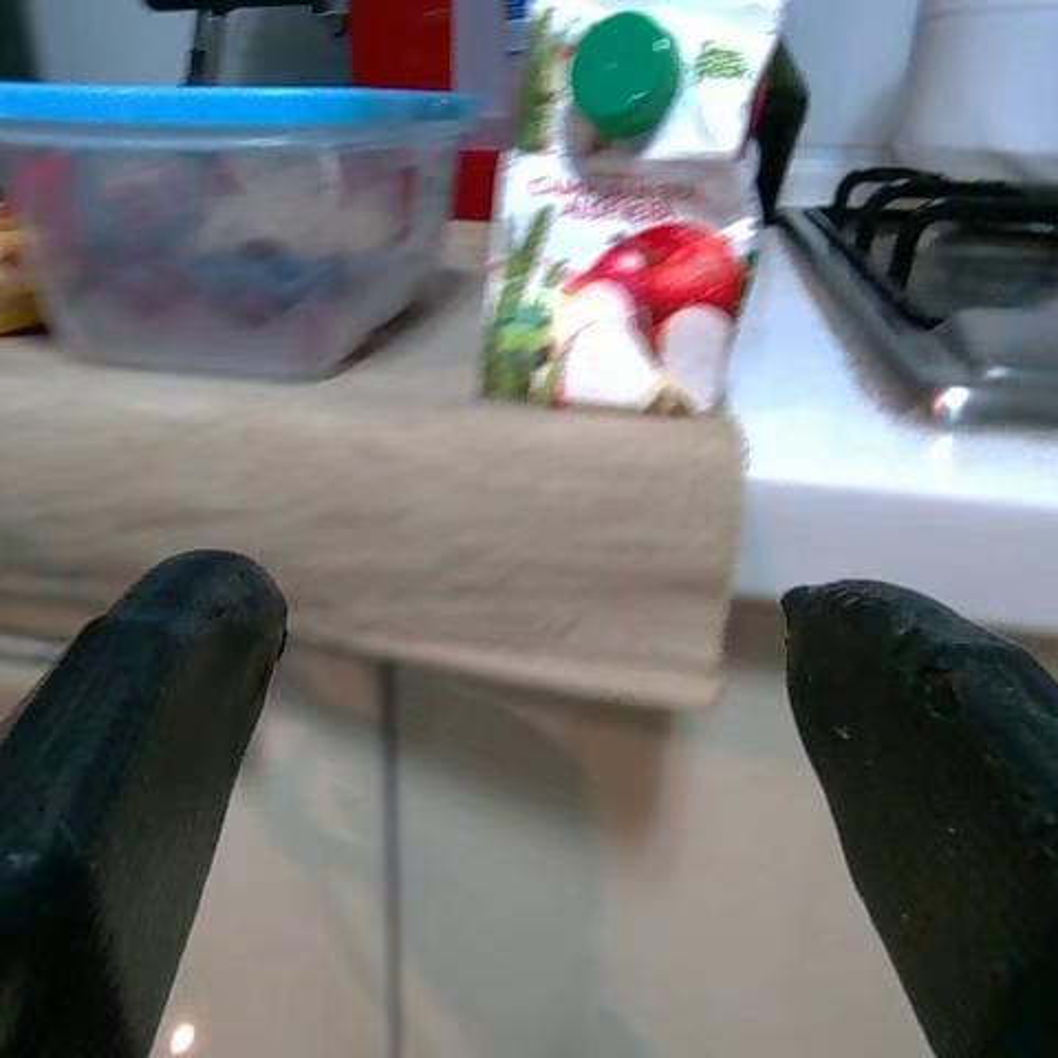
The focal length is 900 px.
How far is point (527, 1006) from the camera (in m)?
0.38
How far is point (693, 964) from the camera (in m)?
0.34
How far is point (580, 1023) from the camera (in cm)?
37.4
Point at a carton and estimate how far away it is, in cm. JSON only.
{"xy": [622, 210], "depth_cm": 24.9}
